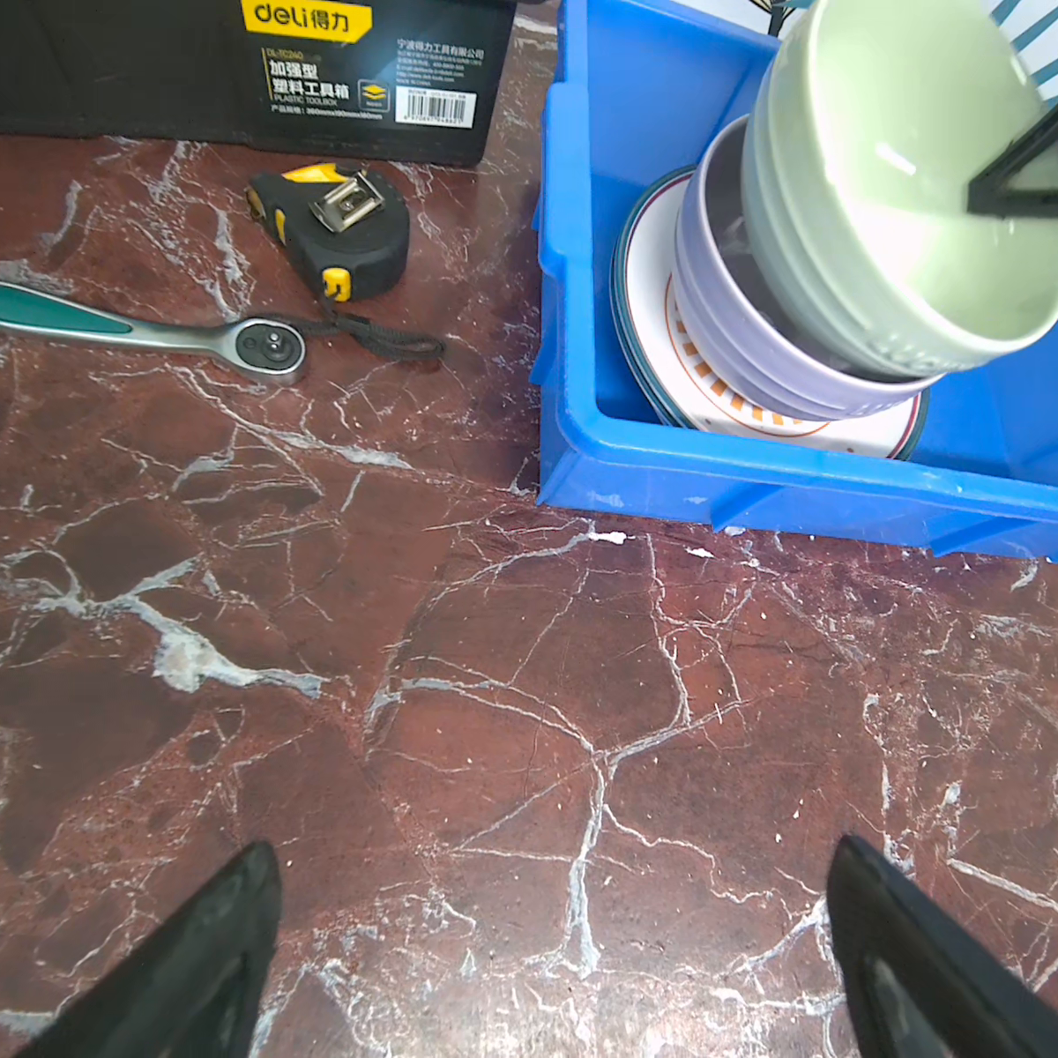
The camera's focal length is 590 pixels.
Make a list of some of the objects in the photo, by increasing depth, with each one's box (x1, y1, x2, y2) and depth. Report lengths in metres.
1. lavender bowl: [673, 117, 942, 421]; 0.257 m
2. black yellow tape measure: [246, 162, 410, 303]; 0.290 m
3. white plate: [614, 171, 928, 458]; 0.304 m

